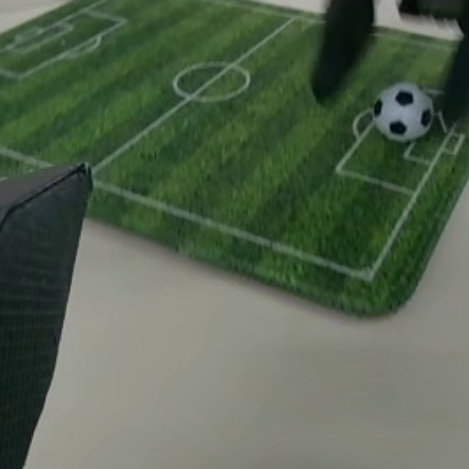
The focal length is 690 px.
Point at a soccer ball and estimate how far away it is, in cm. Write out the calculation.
Position in the image: (403, 113)
Opposite edges: (403, 83), (403, 141)
Apparent size = 141 − 83 = 58 px
Real size ≈ 2.3 cm
Distance = focal length × real size ÷ apparent size = 690 × 2.3 ÷ 58 = 27.4 cm
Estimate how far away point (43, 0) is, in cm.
38.6
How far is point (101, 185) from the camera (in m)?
0.236
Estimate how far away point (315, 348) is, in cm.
18.0
